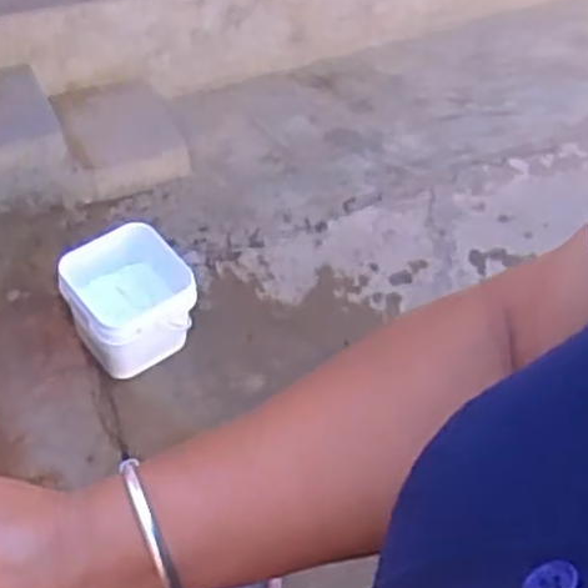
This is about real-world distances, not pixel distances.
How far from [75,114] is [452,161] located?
89.4 cm

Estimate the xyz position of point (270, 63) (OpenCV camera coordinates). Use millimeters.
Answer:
(-65, -616, 2373)

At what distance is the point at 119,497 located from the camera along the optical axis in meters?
0.367

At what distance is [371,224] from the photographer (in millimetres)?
2025

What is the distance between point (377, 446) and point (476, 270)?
162.6 cm

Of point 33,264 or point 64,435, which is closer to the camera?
point 64,435

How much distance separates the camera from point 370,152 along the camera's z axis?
2.120m

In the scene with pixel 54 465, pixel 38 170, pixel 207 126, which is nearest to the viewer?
pixel 54 465

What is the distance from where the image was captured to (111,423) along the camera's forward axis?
1.607m

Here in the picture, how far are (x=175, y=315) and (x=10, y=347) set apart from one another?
1.113ft

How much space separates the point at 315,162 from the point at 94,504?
1.796 meters

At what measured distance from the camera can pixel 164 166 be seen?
2.047 m

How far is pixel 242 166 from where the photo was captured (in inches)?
81.30

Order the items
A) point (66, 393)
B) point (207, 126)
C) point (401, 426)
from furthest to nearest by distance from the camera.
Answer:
point (207, 126) > point (66, 393) > point (401, 426)

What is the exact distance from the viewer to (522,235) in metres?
2.014

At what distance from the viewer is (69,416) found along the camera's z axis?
65.72 inches

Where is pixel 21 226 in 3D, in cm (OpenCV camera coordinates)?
(-58.2, -14.4, 188.2)

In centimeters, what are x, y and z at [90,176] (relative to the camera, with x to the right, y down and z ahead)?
(-45.9, -26.4, 198.8)

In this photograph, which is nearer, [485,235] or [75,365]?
[75,365]

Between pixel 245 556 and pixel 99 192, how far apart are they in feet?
5.761

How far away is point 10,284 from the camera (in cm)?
184.6

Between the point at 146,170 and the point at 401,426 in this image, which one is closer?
the point at 401,426

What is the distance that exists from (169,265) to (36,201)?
1.405 ft
